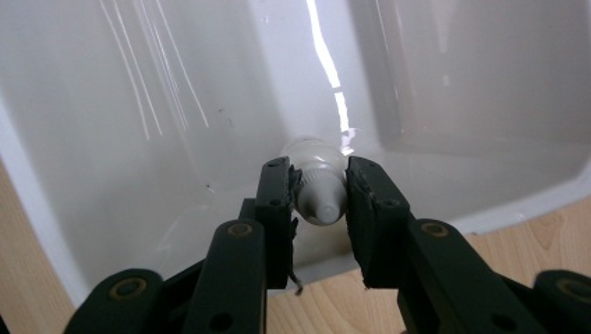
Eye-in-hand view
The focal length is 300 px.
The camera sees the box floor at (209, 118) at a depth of 21 centimeters.
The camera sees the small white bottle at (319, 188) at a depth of 10 centimeters.
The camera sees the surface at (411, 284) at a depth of 7 centimeters.
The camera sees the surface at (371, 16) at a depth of 20 centimeters.
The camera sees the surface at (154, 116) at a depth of 20 centimeters.
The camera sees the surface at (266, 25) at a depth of 20 centimeters.
